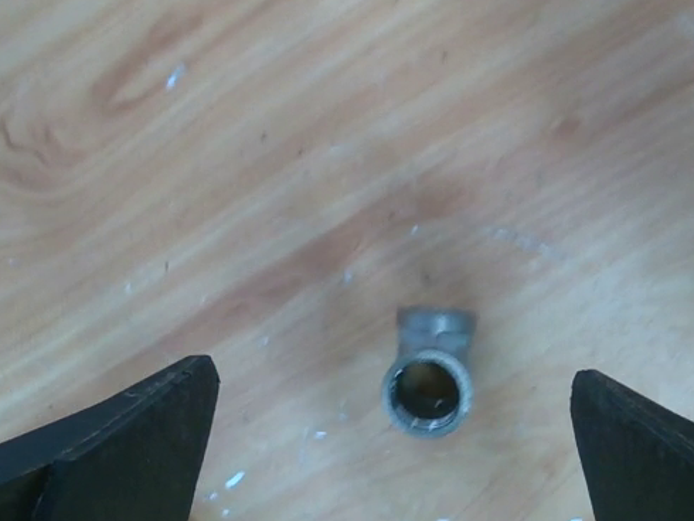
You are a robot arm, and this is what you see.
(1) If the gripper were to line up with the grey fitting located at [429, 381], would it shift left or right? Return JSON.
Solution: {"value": "right"}
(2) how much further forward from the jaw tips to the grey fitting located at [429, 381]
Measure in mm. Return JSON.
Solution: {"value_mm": 21}
